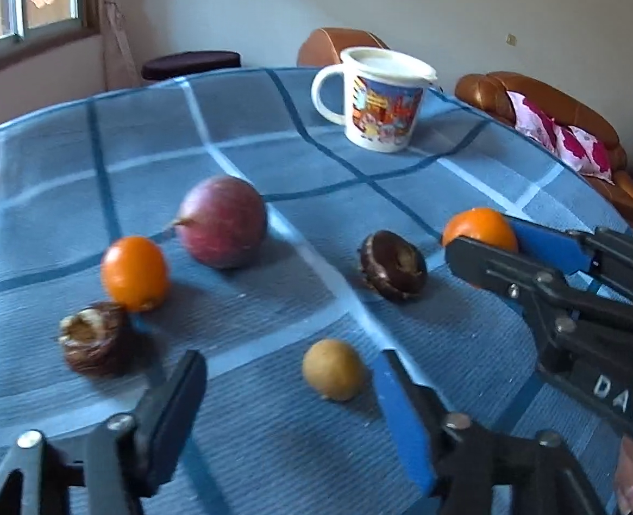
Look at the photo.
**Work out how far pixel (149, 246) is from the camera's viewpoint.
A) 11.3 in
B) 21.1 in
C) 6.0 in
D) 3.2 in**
C

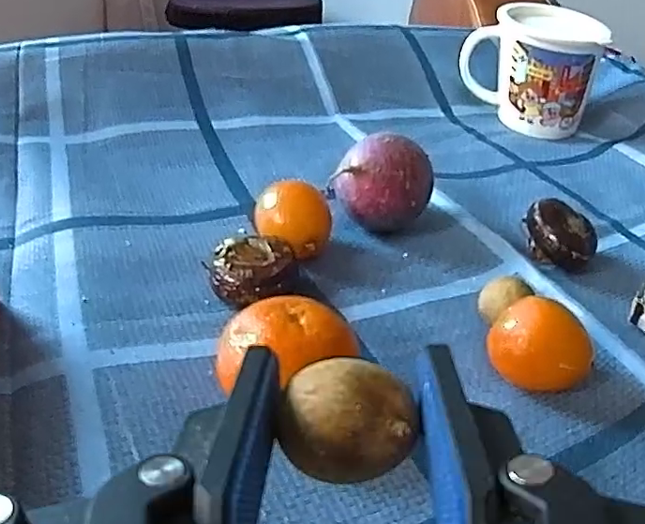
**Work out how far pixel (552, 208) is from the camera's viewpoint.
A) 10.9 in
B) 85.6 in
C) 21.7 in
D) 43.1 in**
A

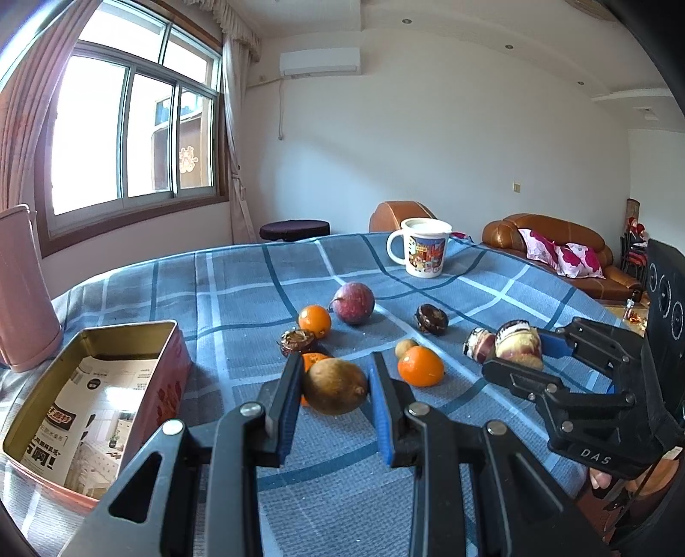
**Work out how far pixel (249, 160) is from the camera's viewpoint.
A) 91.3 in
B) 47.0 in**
A

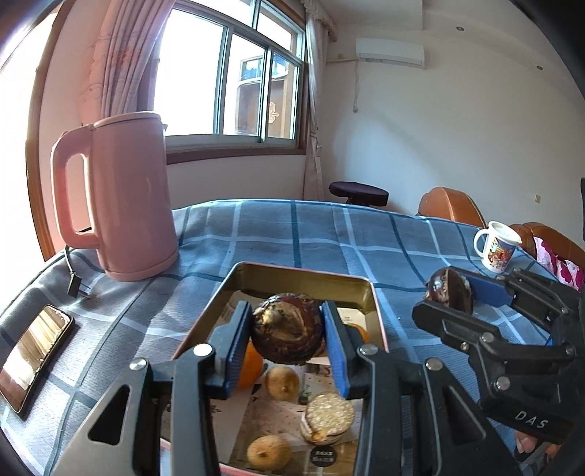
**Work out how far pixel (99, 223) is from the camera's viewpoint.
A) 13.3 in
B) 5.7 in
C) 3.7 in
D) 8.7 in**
D

